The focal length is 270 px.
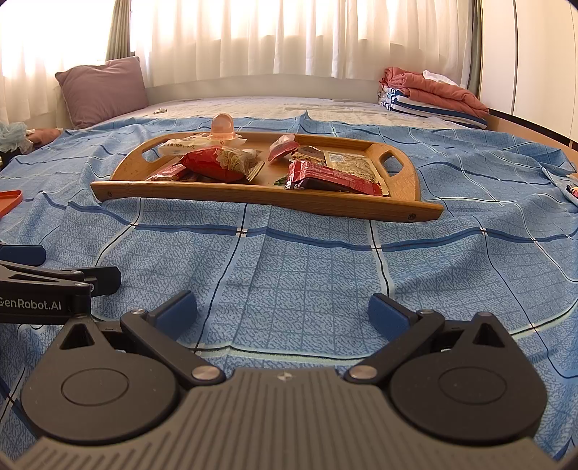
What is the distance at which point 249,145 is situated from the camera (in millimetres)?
422

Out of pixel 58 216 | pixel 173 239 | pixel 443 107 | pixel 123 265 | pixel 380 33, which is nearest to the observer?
pixel 123 265

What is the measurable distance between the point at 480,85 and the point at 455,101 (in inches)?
14.89

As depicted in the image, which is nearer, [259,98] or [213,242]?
[213,242]

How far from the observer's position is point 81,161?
0.430 m

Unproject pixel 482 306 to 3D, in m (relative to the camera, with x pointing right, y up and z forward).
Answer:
(0.131, -0.050, 0.139)

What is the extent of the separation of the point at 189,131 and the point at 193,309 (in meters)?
0.561

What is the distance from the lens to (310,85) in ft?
4.751

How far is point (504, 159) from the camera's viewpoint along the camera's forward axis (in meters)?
0.456

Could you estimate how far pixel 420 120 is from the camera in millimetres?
978

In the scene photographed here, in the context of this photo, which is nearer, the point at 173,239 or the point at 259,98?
the point at 173,239

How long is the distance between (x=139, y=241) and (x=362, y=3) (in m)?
1.736

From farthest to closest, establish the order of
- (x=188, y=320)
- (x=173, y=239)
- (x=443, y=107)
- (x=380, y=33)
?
(x=380, y=33), (x=443, y=107), (x=173, y=239), (x=188, y=320)

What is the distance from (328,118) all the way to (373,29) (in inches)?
39.80

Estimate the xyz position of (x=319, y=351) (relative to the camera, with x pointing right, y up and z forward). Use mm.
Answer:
(17, -60, 124)

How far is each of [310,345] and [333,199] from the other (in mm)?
135

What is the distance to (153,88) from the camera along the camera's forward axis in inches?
58.87

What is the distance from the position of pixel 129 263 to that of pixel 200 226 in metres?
0.066

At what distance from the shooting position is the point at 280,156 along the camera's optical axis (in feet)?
1.123

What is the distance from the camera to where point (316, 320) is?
0.142 meters

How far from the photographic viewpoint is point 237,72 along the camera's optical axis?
1435mm

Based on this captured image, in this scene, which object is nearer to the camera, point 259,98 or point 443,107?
point 443,107

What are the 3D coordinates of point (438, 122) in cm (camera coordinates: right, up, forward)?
(65.7, 46.5, 96.1)
